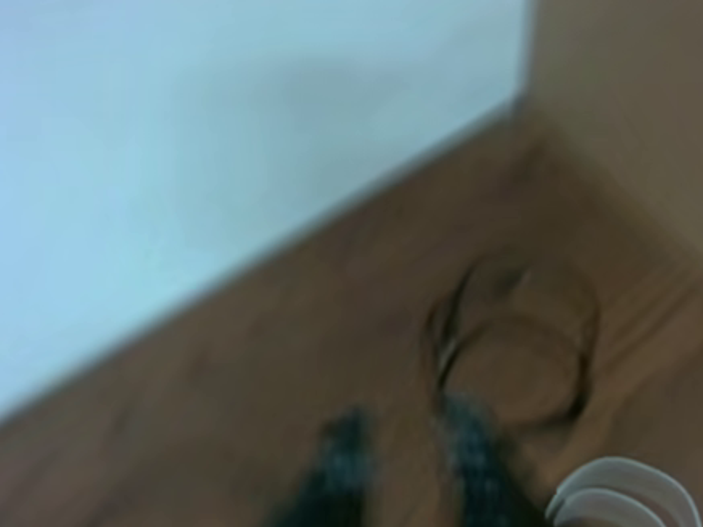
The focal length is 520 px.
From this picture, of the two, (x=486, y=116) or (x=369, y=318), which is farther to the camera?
(x=486, y=116)

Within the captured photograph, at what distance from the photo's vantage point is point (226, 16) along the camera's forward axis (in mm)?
369

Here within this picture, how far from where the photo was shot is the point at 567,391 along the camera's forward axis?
451 millimetres

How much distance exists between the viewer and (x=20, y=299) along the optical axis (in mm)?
451

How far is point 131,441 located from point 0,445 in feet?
0.460

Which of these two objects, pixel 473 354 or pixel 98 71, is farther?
pixel 473 354

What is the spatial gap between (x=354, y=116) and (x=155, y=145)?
0.181 meters

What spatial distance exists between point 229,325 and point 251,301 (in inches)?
1.34

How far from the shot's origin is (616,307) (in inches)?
18.77

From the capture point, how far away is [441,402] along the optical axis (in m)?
0.472

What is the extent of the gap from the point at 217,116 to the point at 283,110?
0.057 meters

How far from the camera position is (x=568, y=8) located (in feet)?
1.531

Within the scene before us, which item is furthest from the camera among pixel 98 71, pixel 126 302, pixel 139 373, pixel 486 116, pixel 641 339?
pixel 486 116

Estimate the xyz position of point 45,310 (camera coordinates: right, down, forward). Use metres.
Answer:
(-0.263, 0.041, 0.473)

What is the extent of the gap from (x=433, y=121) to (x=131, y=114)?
0.306m

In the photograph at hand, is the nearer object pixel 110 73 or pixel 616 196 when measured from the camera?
pixel 110 73

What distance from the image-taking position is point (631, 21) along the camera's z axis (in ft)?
1.346

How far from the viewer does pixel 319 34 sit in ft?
1.361

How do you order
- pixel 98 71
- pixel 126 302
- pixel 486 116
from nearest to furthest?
pixel 98 71 → pixel 126 302 → pixel 486 116

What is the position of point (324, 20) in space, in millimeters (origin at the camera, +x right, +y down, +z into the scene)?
(-20, -189, 407)

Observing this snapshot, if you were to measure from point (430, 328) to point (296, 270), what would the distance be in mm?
161

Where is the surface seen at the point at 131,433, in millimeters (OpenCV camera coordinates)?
(-213, 165, 524)

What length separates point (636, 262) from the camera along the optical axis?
494mm
